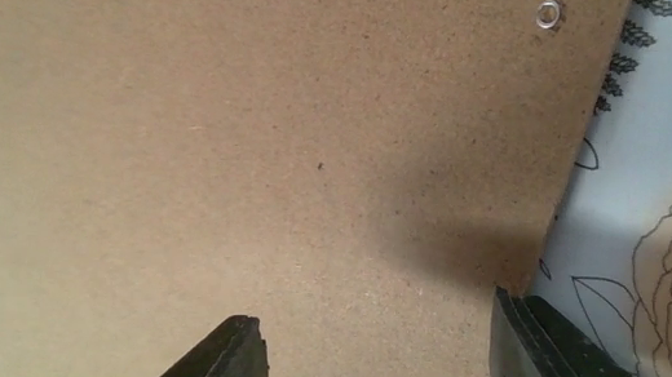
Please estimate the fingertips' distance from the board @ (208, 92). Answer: 0.074 m
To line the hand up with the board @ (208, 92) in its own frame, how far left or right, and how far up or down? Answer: left by 0.043 m; up by 0.026 m
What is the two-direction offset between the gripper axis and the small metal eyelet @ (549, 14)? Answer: right by 0.024 m; up by 0.054 m
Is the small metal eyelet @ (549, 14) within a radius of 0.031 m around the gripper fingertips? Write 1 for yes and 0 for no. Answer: 0
